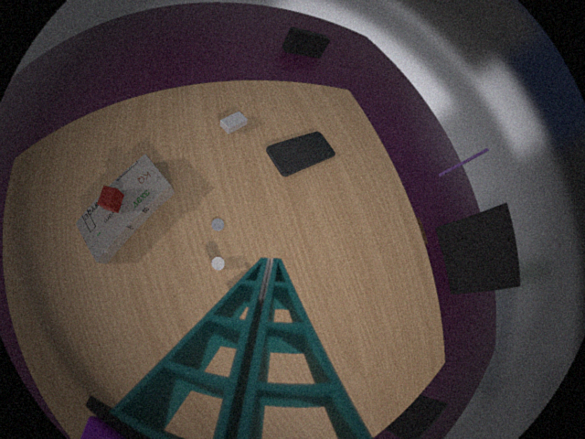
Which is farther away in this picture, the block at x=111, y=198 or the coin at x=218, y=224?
coin

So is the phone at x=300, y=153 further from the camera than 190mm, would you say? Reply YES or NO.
YES

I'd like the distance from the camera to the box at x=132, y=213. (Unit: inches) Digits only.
8.3

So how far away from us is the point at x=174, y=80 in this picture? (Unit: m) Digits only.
1.103

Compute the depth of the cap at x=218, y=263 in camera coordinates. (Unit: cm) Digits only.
25.4

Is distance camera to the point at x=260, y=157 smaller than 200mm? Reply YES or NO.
NO

